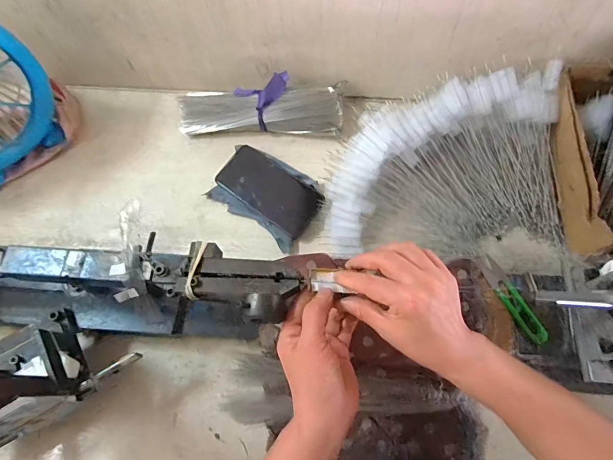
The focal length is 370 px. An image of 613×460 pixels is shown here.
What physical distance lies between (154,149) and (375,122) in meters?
0.36

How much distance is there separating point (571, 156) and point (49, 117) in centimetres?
78.1

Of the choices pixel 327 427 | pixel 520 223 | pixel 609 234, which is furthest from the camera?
pixel 520 223

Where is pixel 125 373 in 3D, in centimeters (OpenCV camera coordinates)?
(-22.8, 18.2, 48.7)

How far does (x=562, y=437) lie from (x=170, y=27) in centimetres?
66.8

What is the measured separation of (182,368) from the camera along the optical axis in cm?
49.3

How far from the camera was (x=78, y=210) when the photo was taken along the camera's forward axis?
0.60 metres

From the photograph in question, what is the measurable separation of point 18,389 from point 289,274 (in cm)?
25.6

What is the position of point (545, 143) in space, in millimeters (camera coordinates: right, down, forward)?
(354, -129, 536)

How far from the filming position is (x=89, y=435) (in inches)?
18.56

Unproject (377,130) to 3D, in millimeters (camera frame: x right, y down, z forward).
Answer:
(101, -140, 520)

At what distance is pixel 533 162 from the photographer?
0.53m

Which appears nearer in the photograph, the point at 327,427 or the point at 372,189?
the point at 327,427

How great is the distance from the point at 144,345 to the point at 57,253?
174 millimetres

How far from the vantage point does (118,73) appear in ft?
2.14

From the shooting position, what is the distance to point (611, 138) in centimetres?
50.2

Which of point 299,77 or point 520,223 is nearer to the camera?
point 520,223

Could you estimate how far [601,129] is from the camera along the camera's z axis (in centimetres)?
51.9

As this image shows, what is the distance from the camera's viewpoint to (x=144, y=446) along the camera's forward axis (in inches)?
18.23

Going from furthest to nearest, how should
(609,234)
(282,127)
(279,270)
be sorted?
(282,127)
(609,234)
(279,270)

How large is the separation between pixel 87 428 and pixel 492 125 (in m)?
0.67

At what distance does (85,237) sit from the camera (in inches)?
22.90

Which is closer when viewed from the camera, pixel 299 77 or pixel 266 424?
pixel 266 424
